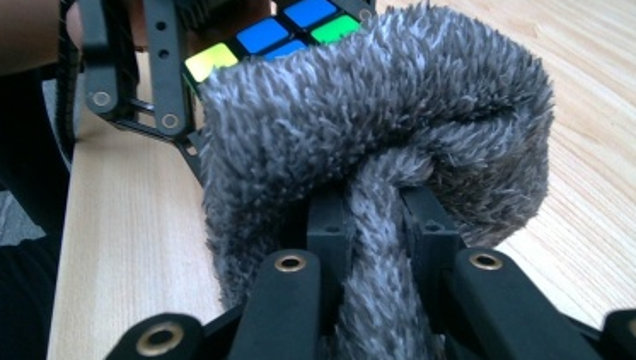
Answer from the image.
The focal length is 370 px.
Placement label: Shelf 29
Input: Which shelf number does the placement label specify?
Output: Shelf 29
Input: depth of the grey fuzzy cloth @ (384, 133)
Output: ~3 inches.
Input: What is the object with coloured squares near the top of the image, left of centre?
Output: A puzzle cube
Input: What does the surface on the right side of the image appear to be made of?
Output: Light-coloured wood
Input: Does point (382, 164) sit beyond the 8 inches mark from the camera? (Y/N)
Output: N.
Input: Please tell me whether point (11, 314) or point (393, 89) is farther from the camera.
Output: Point (11, 314).
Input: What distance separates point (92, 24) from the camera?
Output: ~5 inches.
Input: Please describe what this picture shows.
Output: A black gripper holds a fuzzy grey cloth above a light wood-grain surface, with a colourful puzzle cube and another black jointed mechanism behind it.
